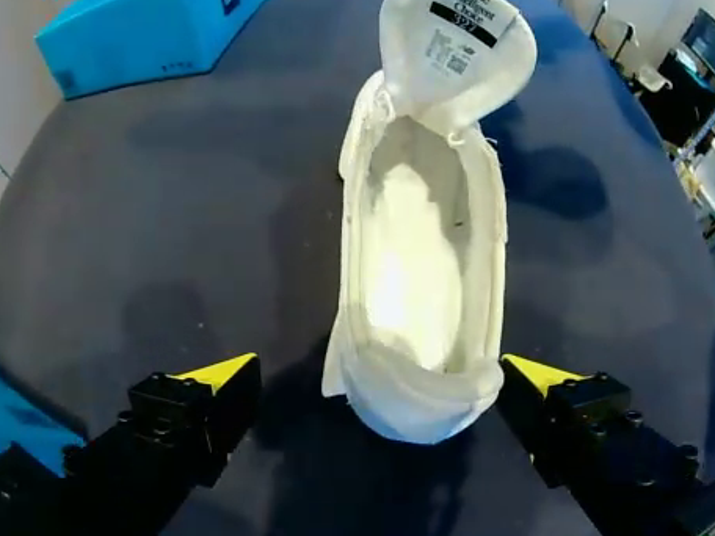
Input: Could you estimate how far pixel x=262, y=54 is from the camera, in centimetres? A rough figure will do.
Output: It's about 34 cm away.
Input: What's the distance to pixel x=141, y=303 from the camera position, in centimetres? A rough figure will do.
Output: Depth: 22 cm.
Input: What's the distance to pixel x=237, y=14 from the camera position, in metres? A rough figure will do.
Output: Looks like 0.35 m.
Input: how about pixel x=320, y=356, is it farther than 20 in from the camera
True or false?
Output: false
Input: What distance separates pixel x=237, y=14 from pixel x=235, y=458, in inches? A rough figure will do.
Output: Looks like 20 in.
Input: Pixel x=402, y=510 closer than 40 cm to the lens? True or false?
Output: true
